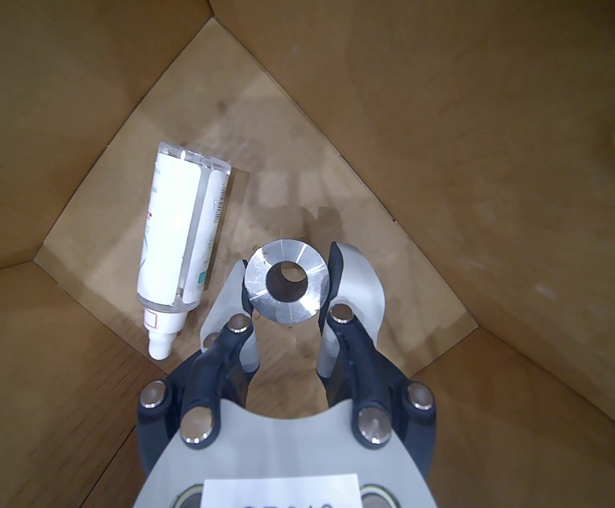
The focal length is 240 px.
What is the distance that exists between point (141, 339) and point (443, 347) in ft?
0.808

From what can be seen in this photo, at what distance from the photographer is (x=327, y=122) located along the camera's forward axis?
0.427 ft

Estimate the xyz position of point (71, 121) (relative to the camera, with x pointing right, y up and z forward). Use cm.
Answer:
(-11.7, 6.6, 10.6)

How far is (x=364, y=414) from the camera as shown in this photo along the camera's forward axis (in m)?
0.058

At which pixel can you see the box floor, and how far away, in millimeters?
(285, 154), 158 millimeters

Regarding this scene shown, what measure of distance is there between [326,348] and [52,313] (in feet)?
0.688

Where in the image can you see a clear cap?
(180, 232)

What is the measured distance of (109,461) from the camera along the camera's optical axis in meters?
0.125

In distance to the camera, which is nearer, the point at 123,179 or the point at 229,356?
the point at 229,356

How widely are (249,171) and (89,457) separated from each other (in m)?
0.192

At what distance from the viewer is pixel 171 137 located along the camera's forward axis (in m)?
0.152

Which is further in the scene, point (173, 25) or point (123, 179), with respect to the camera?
point (123, 179)

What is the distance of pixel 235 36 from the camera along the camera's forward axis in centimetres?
13.4

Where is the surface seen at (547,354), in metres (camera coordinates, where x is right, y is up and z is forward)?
(0.129, -0.054, 0.123)

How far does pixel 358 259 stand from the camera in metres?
0.105

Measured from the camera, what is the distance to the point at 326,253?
0.577 ft

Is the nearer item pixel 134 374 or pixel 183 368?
pixel 183 368

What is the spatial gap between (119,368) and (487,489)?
0.247 metres

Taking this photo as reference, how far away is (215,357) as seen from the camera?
72 mm
